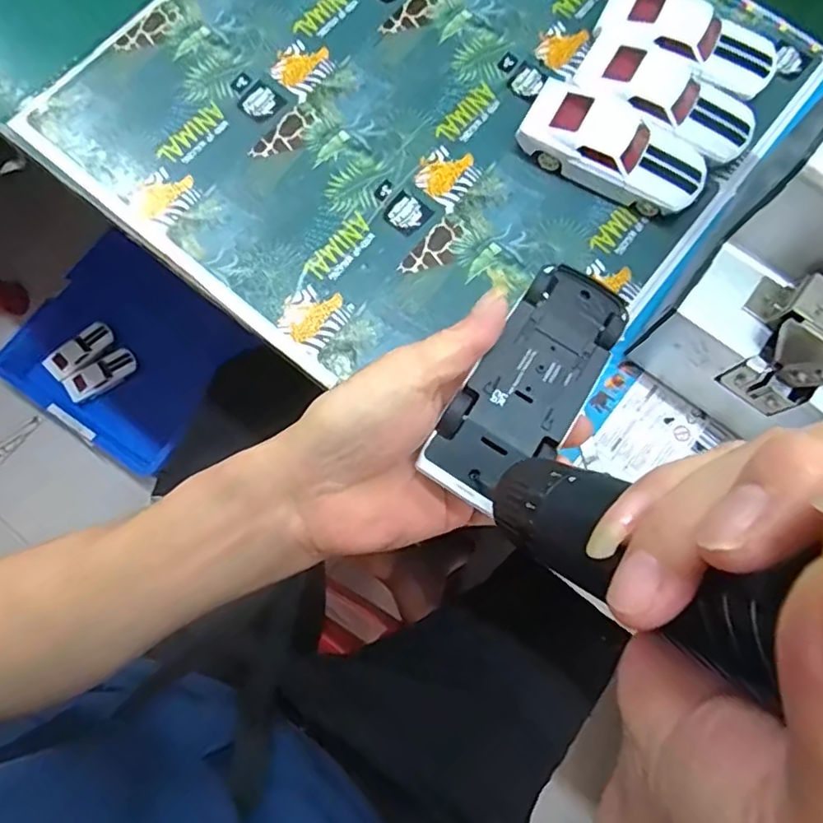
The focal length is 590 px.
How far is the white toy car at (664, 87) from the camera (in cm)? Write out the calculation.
Edges: (591, 49), (750, 142)
Real size ~ 13.4 cm
Apparent size = sqrt((750 - 591)**2 + (142 - 49)**2) = 184 px
Depth = focal length * real size / apparent size = 590 * 13.4 / 184 = 43.0 cm
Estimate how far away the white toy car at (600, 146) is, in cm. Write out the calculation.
Edges: (528, 109), (702, 189)
Real size ~ 13.5 cm
Apparent size = sqrt((702 - 528)**2 + (189 - 109)**2) = 192 px
Depth = focal length * real size / apparent size = 590 * 13.5 / 192 = 41.5 cm
